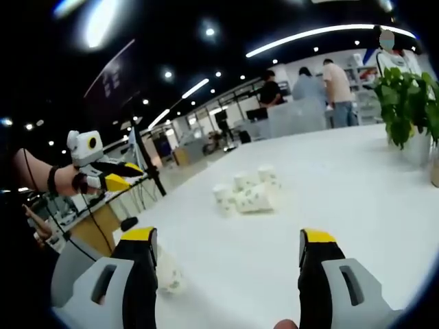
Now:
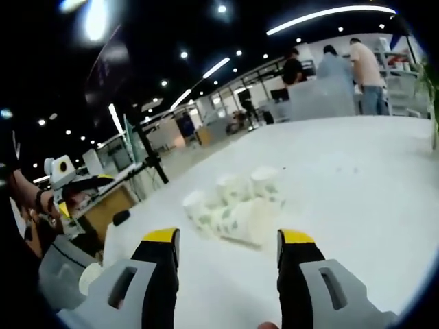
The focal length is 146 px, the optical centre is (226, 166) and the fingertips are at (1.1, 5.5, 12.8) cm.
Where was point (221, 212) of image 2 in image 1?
[244, 192]
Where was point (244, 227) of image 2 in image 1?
[263, 196]
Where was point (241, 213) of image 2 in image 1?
[259, 189]
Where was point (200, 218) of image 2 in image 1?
[228, 200]
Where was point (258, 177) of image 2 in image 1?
[264, 169]
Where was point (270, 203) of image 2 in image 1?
[272, 185]
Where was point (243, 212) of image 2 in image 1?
[260, 189]
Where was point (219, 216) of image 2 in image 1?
[243, 195]
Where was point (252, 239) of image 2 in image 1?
[269, 204]
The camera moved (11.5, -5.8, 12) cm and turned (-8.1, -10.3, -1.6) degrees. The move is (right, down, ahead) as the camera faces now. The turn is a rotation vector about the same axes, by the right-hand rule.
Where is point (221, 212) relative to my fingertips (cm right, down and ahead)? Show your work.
Match in image 1: (244, 192)
Lens distortion: small
Without the rotation = (244, 192) rotated by (8.1, 10.3, 1.6) degrees = (271, 173)
Parallax in x = 271 - 221 = 50 px
Pixels from centre = 271 - 226 = 45 px
Depth = (focal length × move right - pixels from centre × move ahead) / parallax = (146 × 11.5 - 45 × 12) / 50 = (1679 - 540) / 50 = 1139 / 50 = 22.8 cm
Right of the camera ≈ -0.9 cm
Down from the camera ≈ 7.5 cm
From the fingertips = (right, down, depth) - fingertips = (-0.9, 7.5, 22.8) - (1.1, 5.5, 12.8) = (-2.0, 2.0, 10.0) cm
Would the fingertips close on that exact spot? no
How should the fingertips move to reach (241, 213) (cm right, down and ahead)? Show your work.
Match in image 1: (259, 189)
Lens distortion: small
Without the rotation = (259, 189) rotated by (8.1, 10.3, 1.6) degrees = (287, 170)
Parallax in x = 287 - 241 = 46 px
Pixels from centre = 287 - 226 = 61 px
Depth = (focal length × move right - pixels from centre × move ahead) / parallax = (146 × 11.5 - 61 × 12) / 46 = (1679 - 732) / 46 = 947 / 46 = 20.6 cm
Right of the camera ≈ 2.1 cm
Down from the camera ≈ 6.9 cm
From the fingertips = (right, down, depth) - fingertips = (2.1, 6.9, 20.6) - (1.1, 5.5, 12.8) = (1.0, 1.4, 7.8) cm
Would the fingertips close on that exact spot? no
